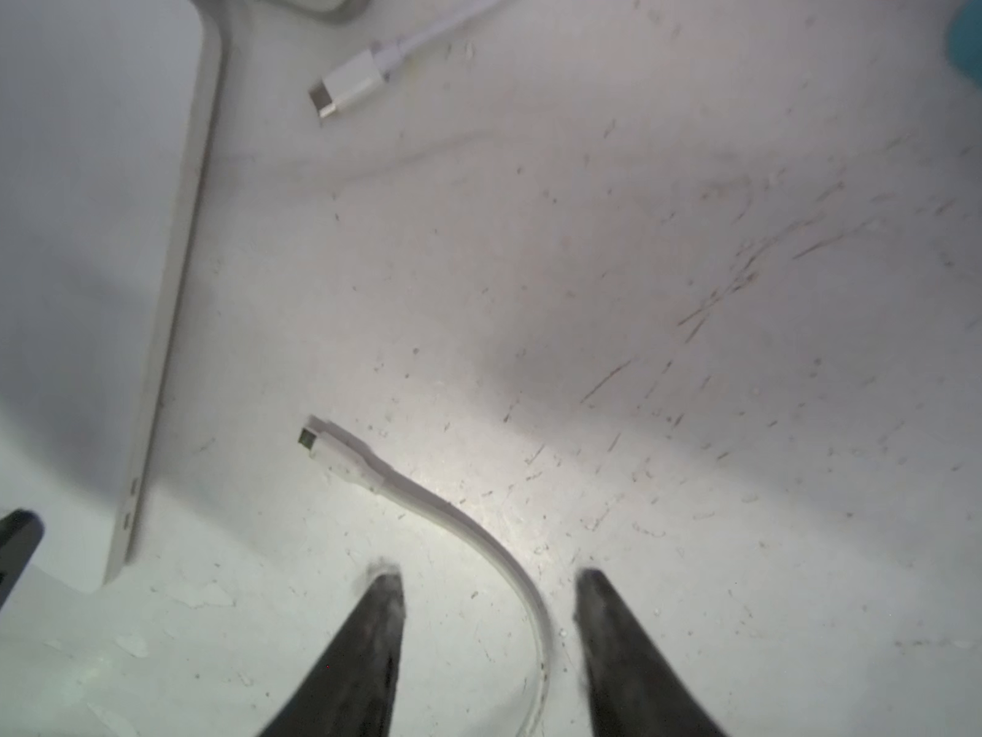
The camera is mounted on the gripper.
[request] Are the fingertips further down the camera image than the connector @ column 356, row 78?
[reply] Yes
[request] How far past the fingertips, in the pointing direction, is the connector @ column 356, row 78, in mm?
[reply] 90 millimetres
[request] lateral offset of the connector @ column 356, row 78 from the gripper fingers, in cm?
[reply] Left 4.2 centimetres
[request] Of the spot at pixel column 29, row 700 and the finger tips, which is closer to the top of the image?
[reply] The finger tips
